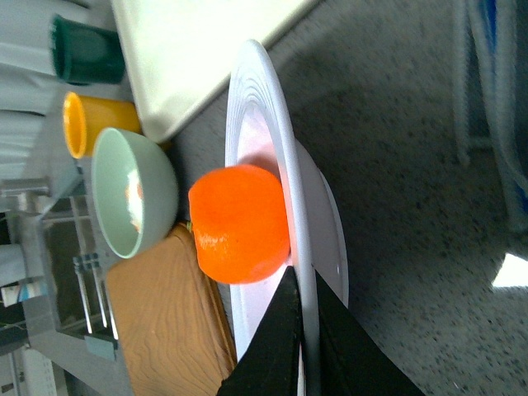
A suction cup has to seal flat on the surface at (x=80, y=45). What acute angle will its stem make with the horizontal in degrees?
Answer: 4°
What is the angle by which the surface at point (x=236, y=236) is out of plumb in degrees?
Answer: 48°
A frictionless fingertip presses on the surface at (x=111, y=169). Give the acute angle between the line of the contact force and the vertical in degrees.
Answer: 68°
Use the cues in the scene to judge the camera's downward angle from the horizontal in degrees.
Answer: 43°
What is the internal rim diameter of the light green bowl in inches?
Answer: 5.0 inches
